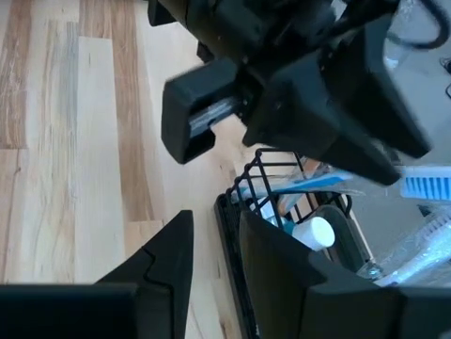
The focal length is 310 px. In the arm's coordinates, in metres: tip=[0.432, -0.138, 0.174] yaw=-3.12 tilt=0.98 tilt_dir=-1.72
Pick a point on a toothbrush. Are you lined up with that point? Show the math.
Toothbrush: at (433, 183)
Going straight down, the gripper lands at: (147, 311)
Offset right in the picture ≈ 0.115 m
Offset up in the picture ≈ 0.034 m
Picture right, in the arm's axes = (cos(yaw), sin(yaw)) = (cos(-3.12), sin(-3.12)) = (-1.000, -0.022)
Picture up, in the arm's axes = (-sin(yaw), cos(yaw)) = (0.022, -1.000)
Move = offset right * picture right + offset up * picture up = 0.115 * (-1.000, -0.022) + 0.034 * (0.022, -1.000) = (-0.114, -0.037) m
New position = tip + move = (0.432, -0.138) + (-0.114, -0.037) = (0.318, -0.175) m
Distance to move = sqrt((-0.114)^2 + (-0.037)^2) = 0.120 m
Lined up (within 0.02 m)? 0.120 >= 0.02, so no
